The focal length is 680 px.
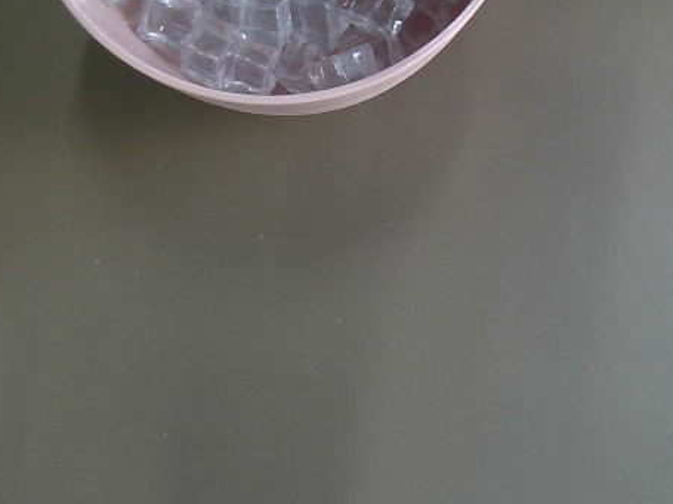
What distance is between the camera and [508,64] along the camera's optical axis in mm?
347

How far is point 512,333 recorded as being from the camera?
0.333 metres

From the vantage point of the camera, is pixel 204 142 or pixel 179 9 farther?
pixel 204 142

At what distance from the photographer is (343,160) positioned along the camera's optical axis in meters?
0.348

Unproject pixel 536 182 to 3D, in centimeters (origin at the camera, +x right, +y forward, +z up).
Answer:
(10.1, 34.0, 3.5)

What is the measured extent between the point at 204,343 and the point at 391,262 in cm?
10.1

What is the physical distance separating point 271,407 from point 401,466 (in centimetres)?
7.0

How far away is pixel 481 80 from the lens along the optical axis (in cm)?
34.7

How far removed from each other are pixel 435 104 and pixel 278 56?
3.46 inches

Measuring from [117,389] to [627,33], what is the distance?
0.315 m

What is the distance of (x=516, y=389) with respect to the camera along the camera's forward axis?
0.329 m

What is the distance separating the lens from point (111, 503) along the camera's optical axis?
339 mm

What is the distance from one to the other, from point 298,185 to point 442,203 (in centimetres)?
7.4

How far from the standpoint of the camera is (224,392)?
13.41 inches

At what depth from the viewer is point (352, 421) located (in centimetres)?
33.4

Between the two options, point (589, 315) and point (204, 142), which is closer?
point (589, 315)

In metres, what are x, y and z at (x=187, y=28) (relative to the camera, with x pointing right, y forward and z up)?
(-0.067, 0.312, 0.100)

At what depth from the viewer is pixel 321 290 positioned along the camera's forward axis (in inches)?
13.48

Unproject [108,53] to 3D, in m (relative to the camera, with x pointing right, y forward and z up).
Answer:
(-0.118, 0.364, 0.103)

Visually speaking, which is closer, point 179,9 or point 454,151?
point 179,9

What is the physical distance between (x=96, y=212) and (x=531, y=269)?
221 mm
